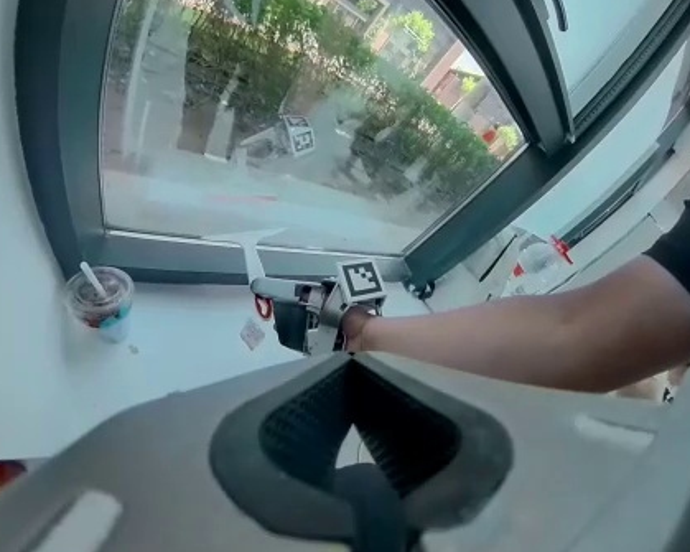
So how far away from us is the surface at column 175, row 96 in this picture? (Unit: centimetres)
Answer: About 24.7 cm.
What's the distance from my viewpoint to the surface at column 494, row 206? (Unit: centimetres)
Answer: About 66.7 cm.
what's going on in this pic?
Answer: A person's arm reaches over a white windowsill holding a device with a black-and-white marker on it, next to a window with greenery outside and a plastic cup with a straw on the left.
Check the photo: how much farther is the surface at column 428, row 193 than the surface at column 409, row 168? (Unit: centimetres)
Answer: About 11.3 cm.
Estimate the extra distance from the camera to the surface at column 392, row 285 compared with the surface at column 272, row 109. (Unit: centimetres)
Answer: About 56.3 cm.
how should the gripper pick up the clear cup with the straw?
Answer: Grip it gently around the sides and keep it upright so it doesn't crush or spill.
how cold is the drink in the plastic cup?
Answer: I can't tell its temperature from a photo.
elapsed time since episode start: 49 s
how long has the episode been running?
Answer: It has been running for 49 s.
